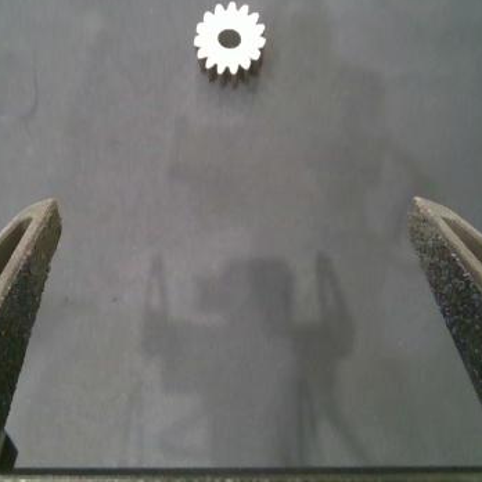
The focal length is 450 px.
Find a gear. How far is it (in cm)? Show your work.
Location: (230, 40)
Edges: (196, 37), (262, 51)
Span in pixels = √((262 − 196)² + (51 − 37)²) = 67 px
Real span ≈ 4.1 cm
Distance from the camera = focal length × real span / span in pixels = 450 × 4.1 / 67 = 27.5 cm
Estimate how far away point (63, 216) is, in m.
0.297
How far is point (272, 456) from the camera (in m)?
0.274
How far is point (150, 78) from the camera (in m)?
0.296
